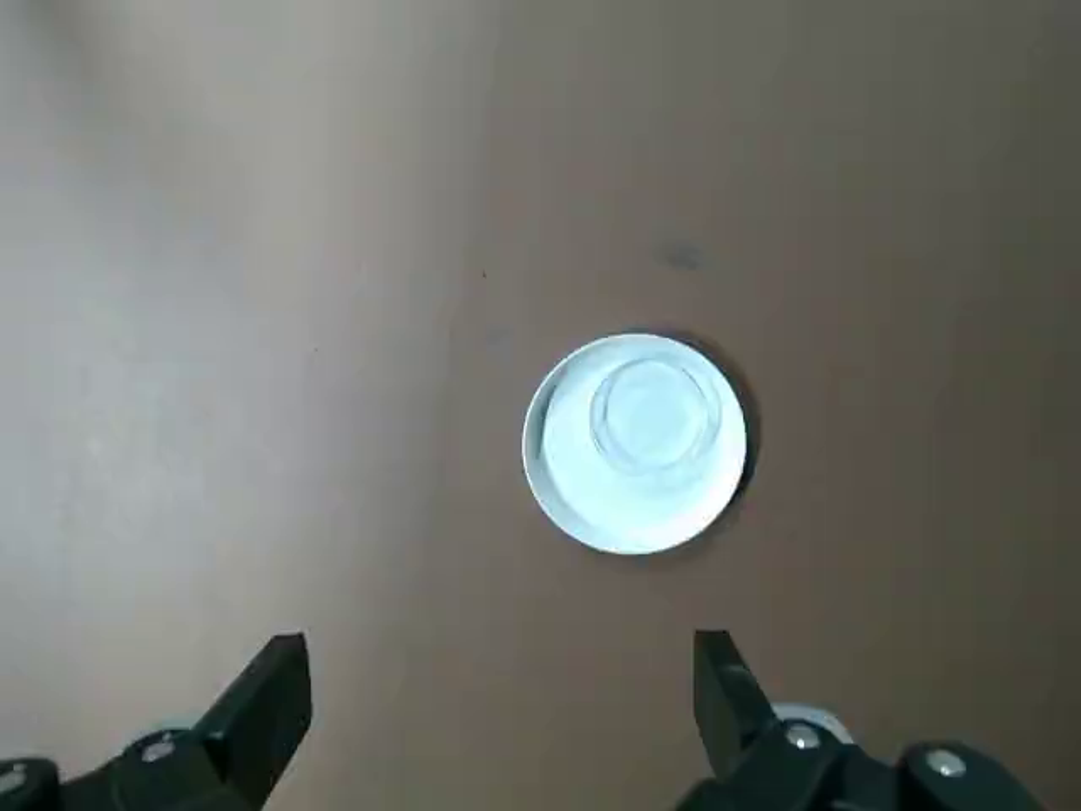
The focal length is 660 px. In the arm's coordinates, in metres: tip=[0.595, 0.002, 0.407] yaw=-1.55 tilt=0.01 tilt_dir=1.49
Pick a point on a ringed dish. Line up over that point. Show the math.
Ringed dish: pixel (635, 441)
Spot straight below the gripper: (539, 419)
Gap right in the image ≈ 0.081 m
Gap up in the image ≈ -0.020 m
Image right, in the arm's axes = (cos(yaw), sin(yaw)) = (cos(-1.55), sin(-1.55)) = (0.021, -1.000)
Image up, in the arm's axes = (-sin(yaw), cos(yaw)) = (1.000, 0.021)
Move = gap right × image right + gap up × image up = 0.081 × (0.021, -1.000) + (-0.020) × (1.000, 0.021) = (-0.018, -0.081) m
New position = tip + move = (0.595, 0.002) + (-0.018, -0.081) = (0.577, -0.079) m
Distance to move = √((-0.018)² + (-0.081)²) = 0.083 m
Lined up before the move (within 0.02 m)? 0.083 ≥ 0.02, so no
